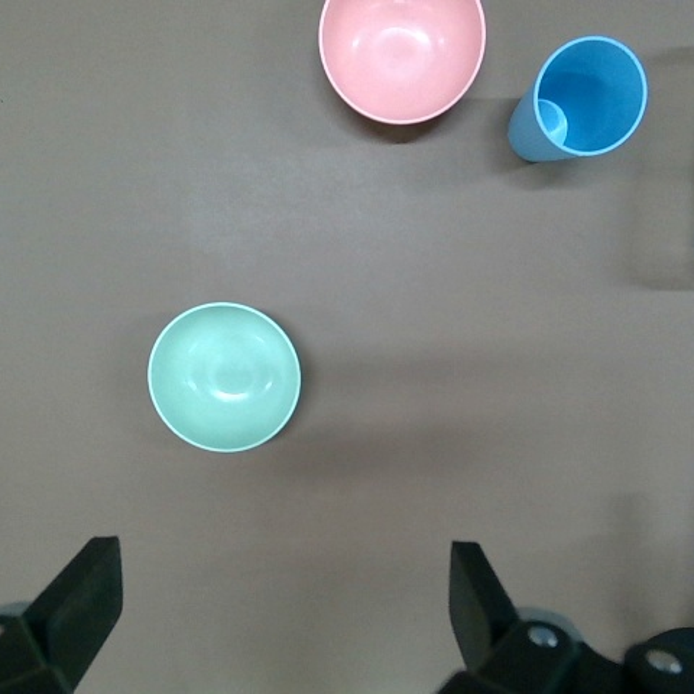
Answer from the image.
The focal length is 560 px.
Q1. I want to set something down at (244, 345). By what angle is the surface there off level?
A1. 9 deg

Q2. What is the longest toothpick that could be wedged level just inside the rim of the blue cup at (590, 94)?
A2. 7 centimeters

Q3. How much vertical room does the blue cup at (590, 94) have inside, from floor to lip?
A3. 10 centimeters

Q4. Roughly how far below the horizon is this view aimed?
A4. 81 deg

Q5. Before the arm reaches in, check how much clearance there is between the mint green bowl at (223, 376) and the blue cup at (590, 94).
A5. 26 centimeters

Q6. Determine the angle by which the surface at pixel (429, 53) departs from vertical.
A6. 68 deg

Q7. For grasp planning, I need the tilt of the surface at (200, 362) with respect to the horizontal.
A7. 22 deg

